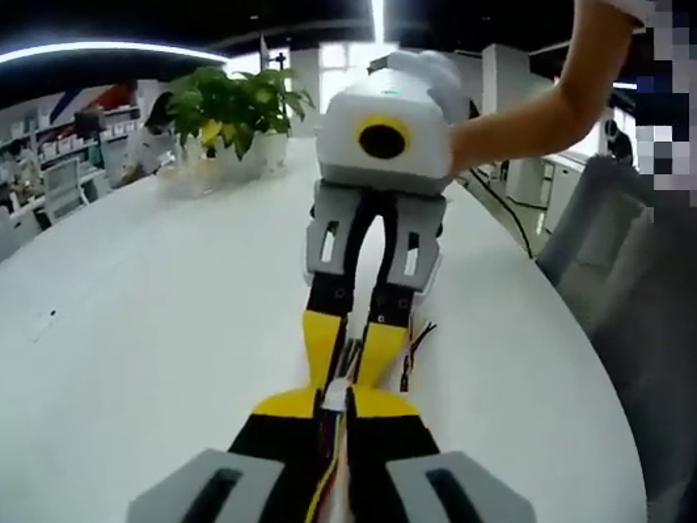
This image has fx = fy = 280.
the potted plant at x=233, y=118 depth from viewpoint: 0.522 metres.
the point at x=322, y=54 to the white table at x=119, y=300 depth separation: 3.731 metres.
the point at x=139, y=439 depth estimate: 0.110 metres.
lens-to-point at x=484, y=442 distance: 0.125 metres.
